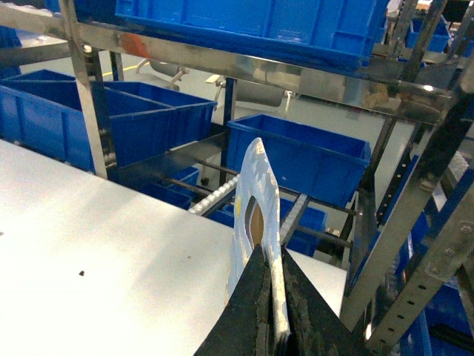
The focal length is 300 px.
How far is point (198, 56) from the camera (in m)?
0.433
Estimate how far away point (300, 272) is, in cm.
8.1
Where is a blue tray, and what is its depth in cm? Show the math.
Position in the image: (320, 163)
Endpoints: (229, 140), (361, 176)
Span in the image = √((361 - 229)² + (176 - 140)²) = 137 px
Actual span ≈ 42.5 cm
Depth = focal length × actual span / span in the image = 300 × 42.5 / 137 = 93.1 cm
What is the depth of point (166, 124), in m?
0.997
